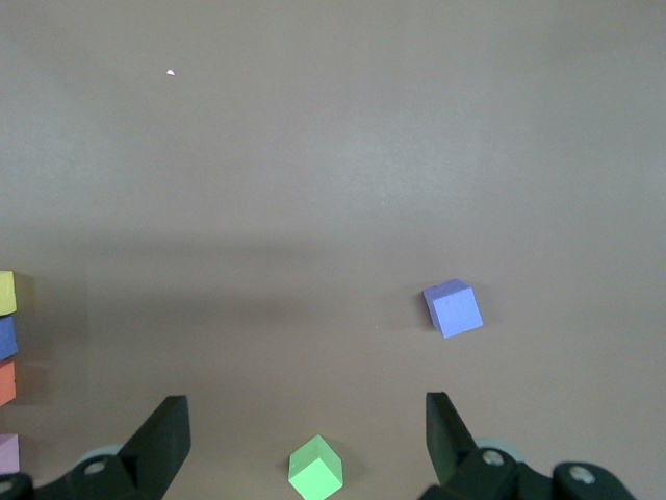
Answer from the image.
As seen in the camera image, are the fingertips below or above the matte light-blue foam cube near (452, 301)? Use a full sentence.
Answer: The fingertips appear below the matte light-blue foam cube near (452, 301) in the camera image.
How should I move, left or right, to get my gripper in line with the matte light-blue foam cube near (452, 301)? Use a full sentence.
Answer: To reach the matte light-blue foam cube near (452, 301), the hand has to go right.
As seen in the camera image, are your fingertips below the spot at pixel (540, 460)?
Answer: No.
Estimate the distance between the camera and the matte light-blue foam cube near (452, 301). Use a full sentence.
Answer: In this image, the depth of the matte light-blue foam cube near (452, 301) is roughly 56.3 centimeters.
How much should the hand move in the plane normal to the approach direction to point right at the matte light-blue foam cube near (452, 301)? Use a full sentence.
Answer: The sideways and vertical offset from the gripper's axis to the matte light-blue foam cube near (452, 301) is 17.8 centimeters right and 5.6 centimeters down.
